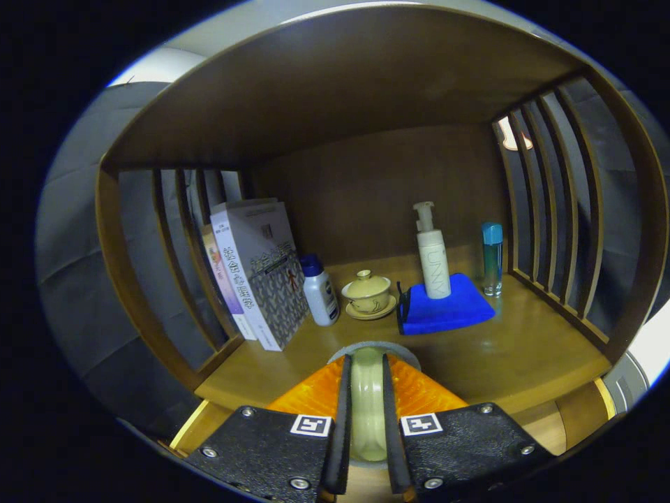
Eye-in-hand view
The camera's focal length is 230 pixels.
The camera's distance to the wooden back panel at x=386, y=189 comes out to 40.7 centimeters.
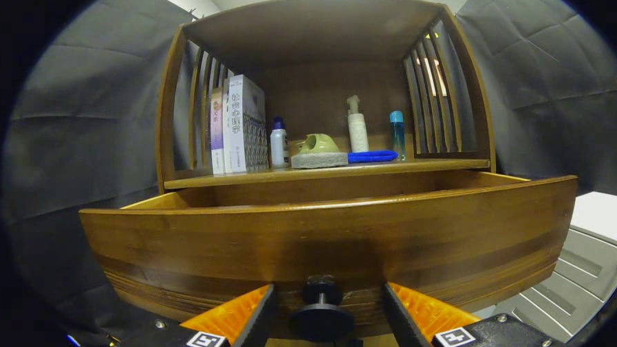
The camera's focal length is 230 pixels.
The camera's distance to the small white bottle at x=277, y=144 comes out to 52.0 centimeters.
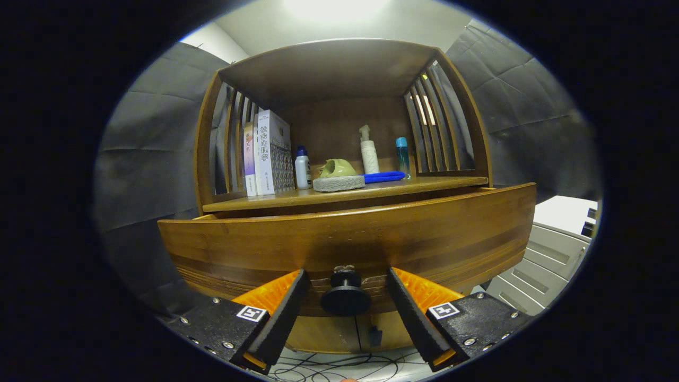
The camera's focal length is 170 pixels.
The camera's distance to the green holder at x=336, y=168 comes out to 27.9 centimeters.
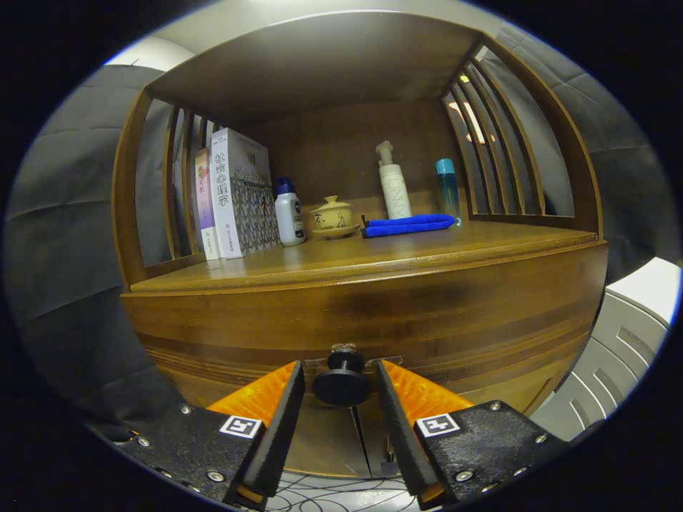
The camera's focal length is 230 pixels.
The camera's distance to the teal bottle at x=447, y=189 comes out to 38.1 centimeters.
